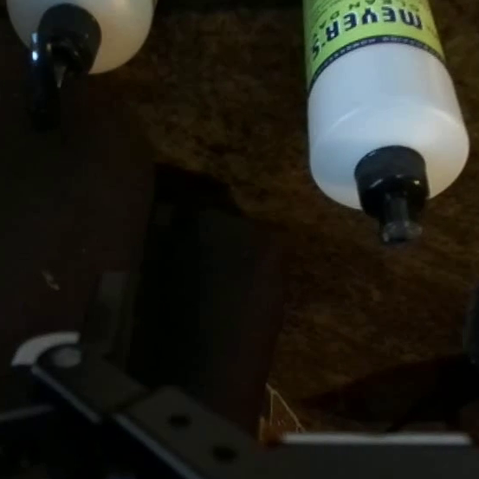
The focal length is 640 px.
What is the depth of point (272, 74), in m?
0.438
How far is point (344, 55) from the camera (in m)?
0.269
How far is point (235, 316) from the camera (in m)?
0.430
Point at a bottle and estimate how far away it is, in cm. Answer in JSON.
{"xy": [389, 135], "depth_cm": 24.7}
